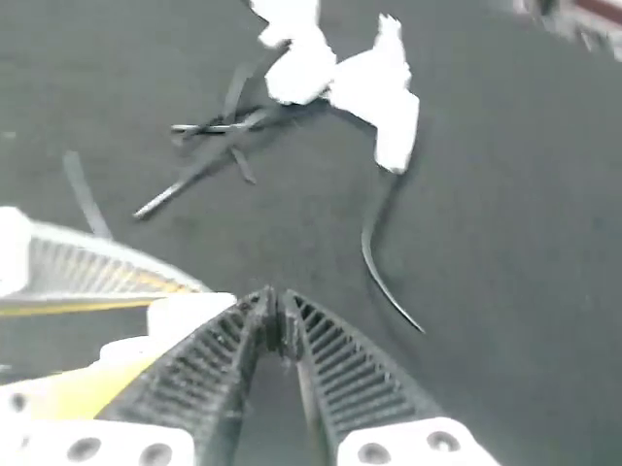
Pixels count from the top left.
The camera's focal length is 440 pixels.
**Question:** Depth estimate for point (585,449), please.
1) 3 inches 2) 10 inches 3) 6 inches 4) 2 inches
**Answer:** 2)

**Question:** Depth estimate for point (181,424), please. No need to be exact.
**Answer:** 3 inches

**Question:** Depth estimate for point (413,236), please.
1) 12 inches 2) 79 inches 3) 42 inches 4) 22 inches
**Answer:** 1)

**Question:** Depth estimate for the held plug at (186,315), please.
1) 3 inches 2) 6 inches
**Answer:** 2)

**Question:** Depth estimate for point (92,171), please.
1) 21 inches 2) 12 inches
**Answer:** 2)

